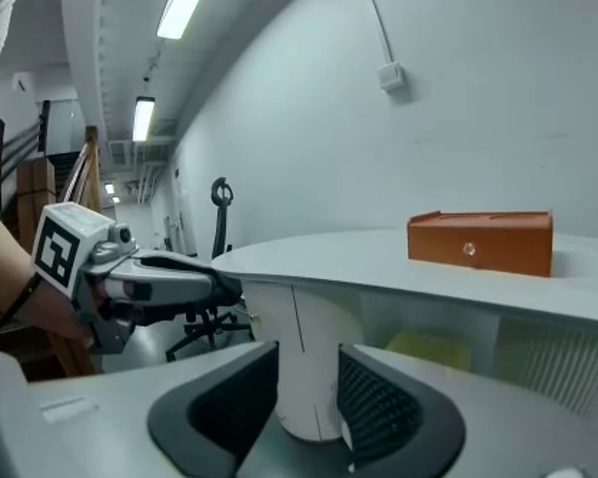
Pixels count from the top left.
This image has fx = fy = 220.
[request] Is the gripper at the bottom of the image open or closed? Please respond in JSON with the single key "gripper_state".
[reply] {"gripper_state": "open"}
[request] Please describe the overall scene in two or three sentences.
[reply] The photo shows an indoor space with white walls, ceiling lights and a white table with a curved edge, on which an orange-brown box rests. On the left, a person's arm is beside a handheld device bearing a black-and-white square marker, with a black office chair and wooden structures farther back. The dark fingers of a gripper are visible in the foreground.
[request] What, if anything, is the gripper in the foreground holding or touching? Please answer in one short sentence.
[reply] The gripper does not appear to be holding or touching anything.
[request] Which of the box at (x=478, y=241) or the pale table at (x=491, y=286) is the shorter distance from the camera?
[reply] I'd say the pale table.
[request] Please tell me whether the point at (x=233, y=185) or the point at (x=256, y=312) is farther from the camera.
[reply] That would be the point at (x=233, y=185).
